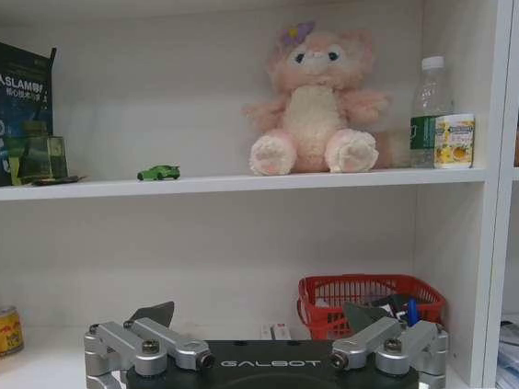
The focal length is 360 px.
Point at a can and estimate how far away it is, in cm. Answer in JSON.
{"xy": [5, 326], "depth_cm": 71.6}
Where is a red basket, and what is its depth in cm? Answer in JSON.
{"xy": [356, 289], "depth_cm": 78.7}
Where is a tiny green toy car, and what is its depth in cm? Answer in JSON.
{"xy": [158, 172], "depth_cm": 60.0}
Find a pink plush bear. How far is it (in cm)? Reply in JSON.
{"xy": [317, 69], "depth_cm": 61.6}
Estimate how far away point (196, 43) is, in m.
0.732
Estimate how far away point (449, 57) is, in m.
0.600
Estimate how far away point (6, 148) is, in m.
0.667
